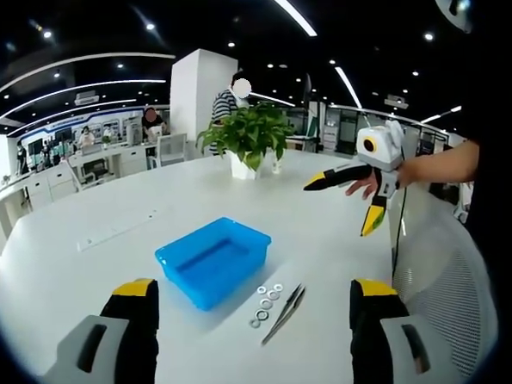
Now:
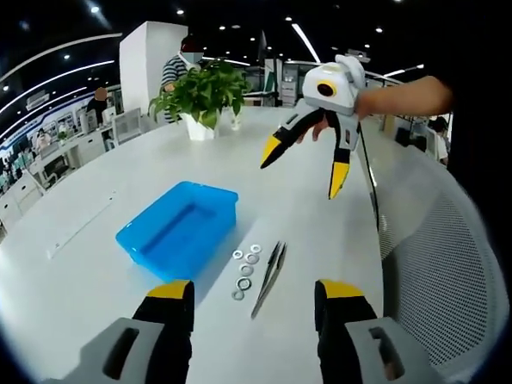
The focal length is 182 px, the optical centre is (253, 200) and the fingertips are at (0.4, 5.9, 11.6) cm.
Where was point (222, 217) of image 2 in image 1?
[253, 256]
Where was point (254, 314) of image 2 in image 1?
[265, 341]
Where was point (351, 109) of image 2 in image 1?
[390, 165]
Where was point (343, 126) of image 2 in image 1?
[384, 180]
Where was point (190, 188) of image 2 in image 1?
[228, 224]
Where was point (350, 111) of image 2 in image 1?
[390, 167]
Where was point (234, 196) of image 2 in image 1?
[267, 239]
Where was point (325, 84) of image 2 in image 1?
[369, 140]
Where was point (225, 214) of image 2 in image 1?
[256, 254]
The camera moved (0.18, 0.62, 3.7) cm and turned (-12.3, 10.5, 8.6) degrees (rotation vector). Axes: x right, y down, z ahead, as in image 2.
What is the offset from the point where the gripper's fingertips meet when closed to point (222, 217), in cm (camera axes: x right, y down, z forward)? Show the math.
Same point in image 1: (253, 256)
Lens distortion: small
Without the rotation = (253, 256) rotated by (12.3, -10.5, -8.6) degrees = (225, 218)
Disparity in x = 225 - 222 = 3 px, too small to triangulate
Depth: about 25.3 cm
Right of the camera = (x - centre x) * depth / focal length = (222 - 253) * 25.3 / 182 = -4.3 cm
Down from the camera = (y - centre y) * depth / focal length = (217 - 200) * 25.3 / 182 = 2.4 cm
From the fingertips = (right, down, depth) - fingertips = (-4.3, 2.4, 25.3) - (0.4, 5.9, 11.6) = (-4.7, -3.5, 13.7) cm
Between the fingers? no
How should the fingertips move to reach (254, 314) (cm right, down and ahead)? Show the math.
Same point in image 1: (265, 341)
Lens distortion: too large to triangulate
Depth: about 17.8 cm
Right of the camera: about 0.2 cm
Down from the camera: about 13.0 cm
From the fingertips = (right, down, depth) - fingertips = (0.2, 13.0, 17.8) - (0.4, 5.9, 11.6) = (-0.2, 7.1, 6.2) cm
Between the fingers? no
